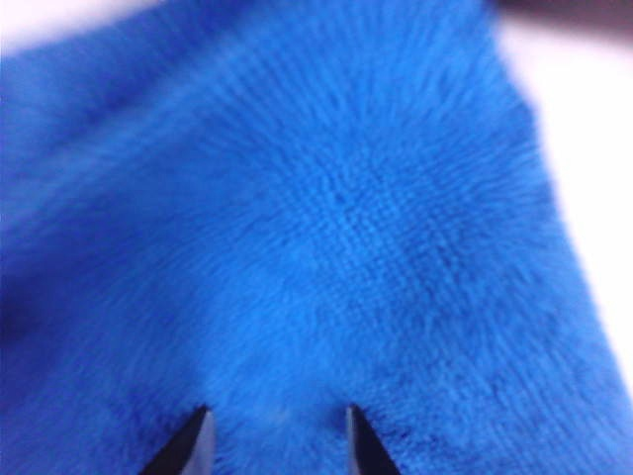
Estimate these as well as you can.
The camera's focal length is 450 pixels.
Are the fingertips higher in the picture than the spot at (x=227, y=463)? yes
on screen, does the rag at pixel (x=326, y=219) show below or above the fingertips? above
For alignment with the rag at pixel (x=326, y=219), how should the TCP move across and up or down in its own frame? 0.9 centimeters right; 2.5 centimeters up
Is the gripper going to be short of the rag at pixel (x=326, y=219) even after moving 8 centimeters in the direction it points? no
